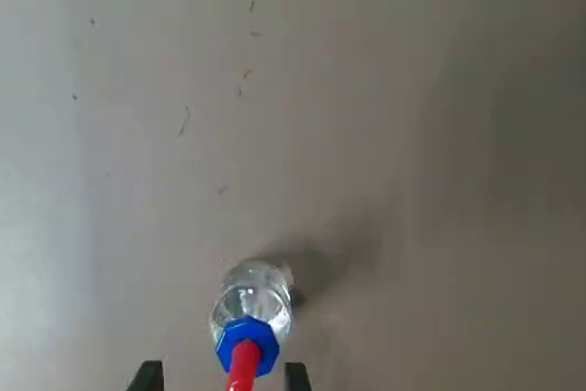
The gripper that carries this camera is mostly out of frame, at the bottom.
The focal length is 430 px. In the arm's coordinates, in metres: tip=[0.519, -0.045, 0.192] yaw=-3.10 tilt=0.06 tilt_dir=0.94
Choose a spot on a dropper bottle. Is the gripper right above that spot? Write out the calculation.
Dropper bottle: at (250, 318)
Going straight down, the gripper lands at: (247, 263)
Gap right in the picture: about 0.006 m
Gap up in the picture: about -0.010 m
Picture right, in the arm's axes = (cos(yaw), sin(yaw)) = (cos(-3.10), sin(-3.10)) = (-0.999, -0.042)
Picture up, in the arm's axes = (-sin(yaw), cos(yaw)) = (0.042, -0.999)
Move = gap right * picture right + gap up * picture up = 0.006 * (-0.999, -0.042) + (-0.010) * (0.042, -0.999) = (-0.006, 0.010) m
Target = tip + move = (0.519, -0.045) + (-0.006, 0.010) = (0.513, -0.035) m
Length of the move = sqrt((-0.006)^2 + 0.010^2) = 0.012 m
Lined up (within 0.02 m)? 0.012 < 0.02, so yes
